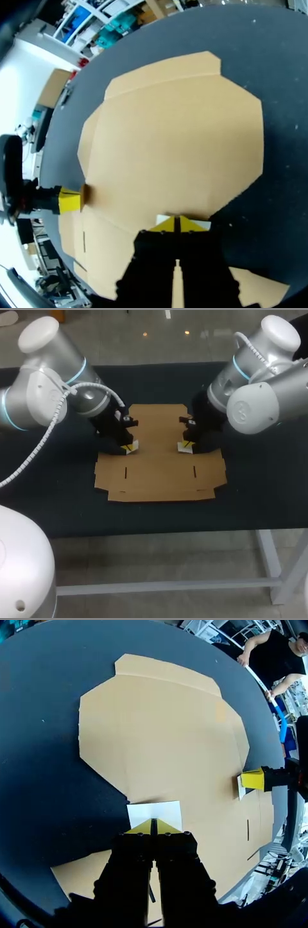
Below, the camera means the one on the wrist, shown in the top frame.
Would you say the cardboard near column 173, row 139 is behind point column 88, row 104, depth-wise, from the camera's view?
No

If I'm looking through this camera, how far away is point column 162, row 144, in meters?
Roughly 0.134 meters

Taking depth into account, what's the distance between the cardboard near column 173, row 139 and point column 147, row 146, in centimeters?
Roughly 3.0 centimeters

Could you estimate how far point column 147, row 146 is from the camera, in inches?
Roughly 5.7 inches

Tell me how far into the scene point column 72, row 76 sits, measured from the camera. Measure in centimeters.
Roughly 258.2 centimeters

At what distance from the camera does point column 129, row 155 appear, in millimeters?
Roughly 157 millimeters

